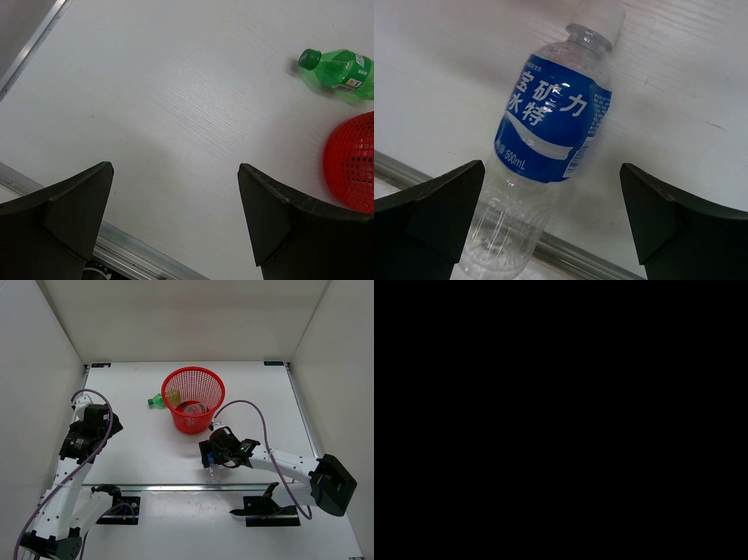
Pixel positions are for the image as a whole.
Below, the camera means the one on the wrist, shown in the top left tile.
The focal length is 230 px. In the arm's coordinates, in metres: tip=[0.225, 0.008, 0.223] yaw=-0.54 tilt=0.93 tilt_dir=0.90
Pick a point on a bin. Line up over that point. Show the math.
Bin: pixel (353, 163)
Going straight down, the gripper lands at: (156, 156)
Offset right in the picture: about 0.283 m
Offset up in the picture: about -0.007 m
Picture right, in the arm's axes = (cos(yaw), sin(yaw)) = (cos(-0.54), sin(-0.54)) = (0.858, -0.514)
Picture up, in the arm's axes = (-sin(yaw), cos(yaw)) = (0.514, 0.858)
Move = offset right * picture right + offset up * picture up = 0.283 * (0.858, -0.514) + (-0.007) * (0.514, 0.858) = (0.239, -0.151) m
Target = tip + move = (0.225, 0.008) + (0.239, -0.151) = (0.464, -0.143) m
Length of the move = sqrt(0.239^2 + (-0.151)^2) = 0.283 m
Already lined up (within 0.02 m)? 0.283 >= 0.02, so no
